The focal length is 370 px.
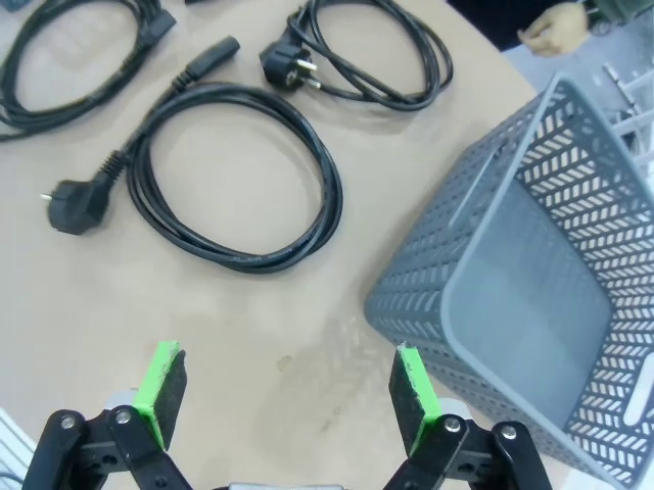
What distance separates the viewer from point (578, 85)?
0.21 meters

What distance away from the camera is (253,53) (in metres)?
0.28

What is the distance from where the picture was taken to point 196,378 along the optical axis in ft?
0.79

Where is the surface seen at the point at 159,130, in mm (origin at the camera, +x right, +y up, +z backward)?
(-127, 95, -253)

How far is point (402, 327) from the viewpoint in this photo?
0.22 metres

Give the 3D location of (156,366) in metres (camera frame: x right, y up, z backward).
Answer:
(-0.060, -0.040, -0.119)

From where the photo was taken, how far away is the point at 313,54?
29.3cm

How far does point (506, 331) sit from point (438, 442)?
10.19 inches

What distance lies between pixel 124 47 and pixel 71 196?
0.487 feet

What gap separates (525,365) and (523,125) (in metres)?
0.23

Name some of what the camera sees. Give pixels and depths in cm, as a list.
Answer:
- mains-plug coil (245, 256): 25.0 cm

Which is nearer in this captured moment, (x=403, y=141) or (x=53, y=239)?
(x=53, y=239)

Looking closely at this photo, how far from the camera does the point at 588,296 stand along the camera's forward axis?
0.34 meters

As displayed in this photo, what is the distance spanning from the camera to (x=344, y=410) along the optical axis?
0.27 m

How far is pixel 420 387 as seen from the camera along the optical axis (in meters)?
0.11

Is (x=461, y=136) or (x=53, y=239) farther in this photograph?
(x=461, y=136)

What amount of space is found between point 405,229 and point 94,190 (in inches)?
9.17

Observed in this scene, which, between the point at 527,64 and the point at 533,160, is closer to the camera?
the point at 533,160
